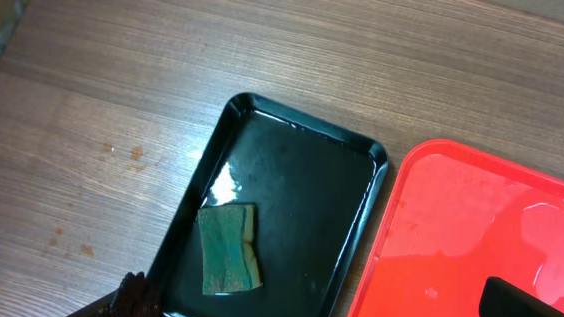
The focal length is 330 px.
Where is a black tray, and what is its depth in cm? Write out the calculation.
Position in the image: (286, 163)
Opposite edges: (180, 204), (345, 272)
Size in pixels = sqrt((345 - 180)^2 + (272 - 204)^2) = 178 px
Real size: about 19.2 cm
Distance = focal length * real size / size in pixels = 330 * 19.2 / 178 = 35.6 cm
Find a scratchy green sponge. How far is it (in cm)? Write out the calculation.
Position in the image: (226, 220)
Opposite edges: (224, 205), (232, 291)
Size in pixels = sqrt((232 - 224)^2 + (291 - 205)^2) = 86 px
Real size: about 9.4 cm
Distance = focal length * real size / size in pixels = 330 * 9.4 / 86 = 36.1 cm
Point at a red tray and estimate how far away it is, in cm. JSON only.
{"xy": [484, 219], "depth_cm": 36.4}
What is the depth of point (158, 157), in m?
0.383
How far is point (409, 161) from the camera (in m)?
0.370
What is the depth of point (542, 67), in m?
0.390
